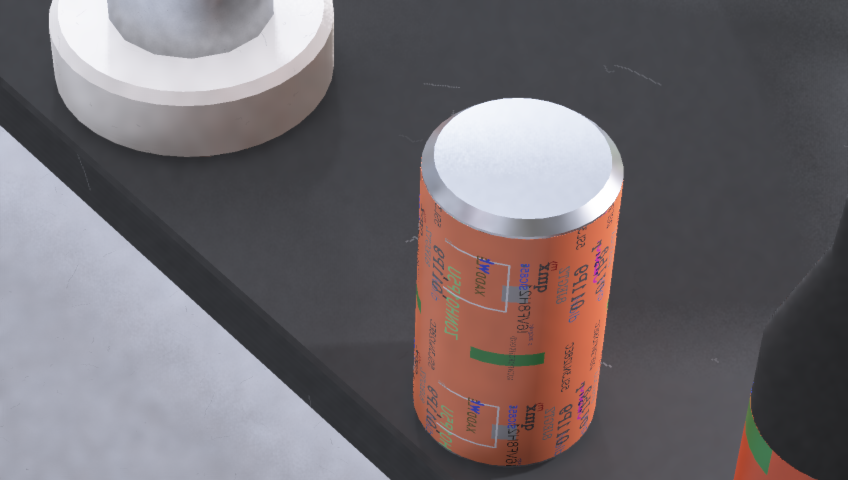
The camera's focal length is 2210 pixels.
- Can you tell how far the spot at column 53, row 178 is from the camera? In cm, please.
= 185.2
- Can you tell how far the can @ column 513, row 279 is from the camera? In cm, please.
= 70.9
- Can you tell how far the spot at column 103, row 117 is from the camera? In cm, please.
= 88.3
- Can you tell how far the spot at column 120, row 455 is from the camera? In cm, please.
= 164.2
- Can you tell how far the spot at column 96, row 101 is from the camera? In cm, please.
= 88.0
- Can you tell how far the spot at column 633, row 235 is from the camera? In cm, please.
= 86.5
